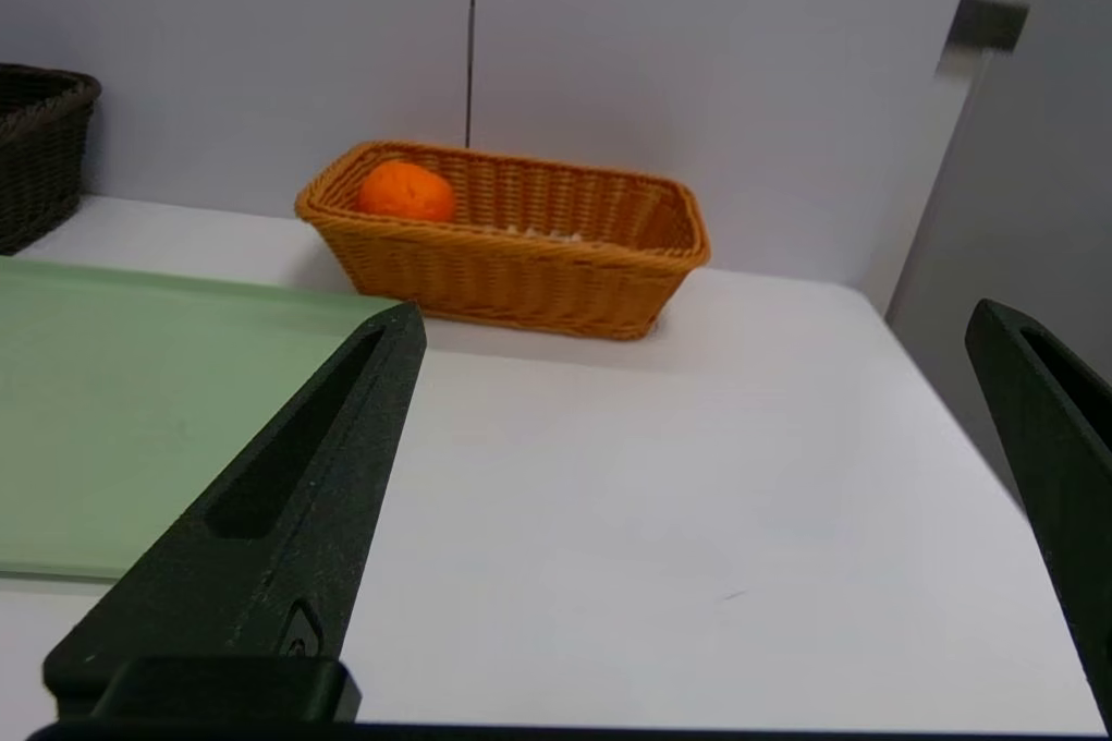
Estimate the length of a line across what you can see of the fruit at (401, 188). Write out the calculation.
Real size ≈ 7.0 cm
Edge pixels: (359, 184), (455, 195)
Size in the image = √((455 − 359)² + (195 − 184)²) = 97 px
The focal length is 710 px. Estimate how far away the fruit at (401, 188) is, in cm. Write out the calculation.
Distance from the camera = focal length × real size / size in the image = 710 × 7.0 / 97 = 51.2 cm
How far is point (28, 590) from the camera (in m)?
0.292
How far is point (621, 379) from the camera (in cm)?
50.0
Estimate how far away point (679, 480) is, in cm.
41.7
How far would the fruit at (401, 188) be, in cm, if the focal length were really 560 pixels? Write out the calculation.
Distance from the camera = focal length × real size / size in the image = 560 × 7.0 / 97 = 40.4 cm
